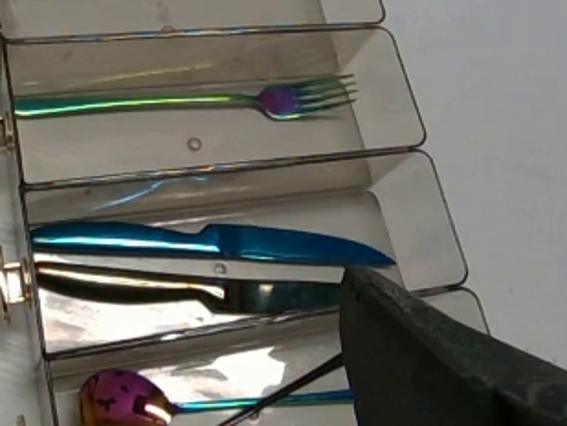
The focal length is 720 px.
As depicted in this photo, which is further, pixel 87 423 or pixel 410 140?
pixel 410 140

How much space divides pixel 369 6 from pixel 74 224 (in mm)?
234

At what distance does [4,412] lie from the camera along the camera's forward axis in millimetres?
344

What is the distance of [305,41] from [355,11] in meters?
0.074

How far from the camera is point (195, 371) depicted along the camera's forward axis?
15.14 inches

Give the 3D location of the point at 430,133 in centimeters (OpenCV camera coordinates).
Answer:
(9.5, -5.3, 50.0)

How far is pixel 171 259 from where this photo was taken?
0.399 m

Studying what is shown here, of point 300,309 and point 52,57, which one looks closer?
point 52,57

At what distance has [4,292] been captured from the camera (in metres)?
0.323

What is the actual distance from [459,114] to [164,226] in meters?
0.228

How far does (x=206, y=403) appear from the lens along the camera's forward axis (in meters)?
0.380

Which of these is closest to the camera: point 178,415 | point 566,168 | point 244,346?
point 178,415

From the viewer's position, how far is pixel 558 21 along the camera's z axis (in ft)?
1.906

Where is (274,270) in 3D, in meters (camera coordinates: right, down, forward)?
(-0.007, 0.033, 0.421)

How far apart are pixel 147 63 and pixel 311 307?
0.174 metres

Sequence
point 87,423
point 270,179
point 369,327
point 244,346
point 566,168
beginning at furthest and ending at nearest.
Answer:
point 566,168 → point 270,179 → point 244,346 → point 87,423 → point 369,327

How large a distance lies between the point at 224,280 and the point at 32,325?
111mm

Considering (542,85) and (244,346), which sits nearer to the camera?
(244,346)

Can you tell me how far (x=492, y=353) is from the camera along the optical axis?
101 mm

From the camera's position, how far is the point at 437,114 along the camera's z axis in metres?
0.508

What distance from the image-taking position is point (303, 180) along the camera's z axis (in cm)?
44.8

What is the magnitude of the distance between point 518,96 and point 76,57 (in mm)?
316

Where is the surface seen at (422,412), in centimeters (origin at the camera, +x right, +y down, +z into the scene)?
(1.9, 2.8, 10.5)
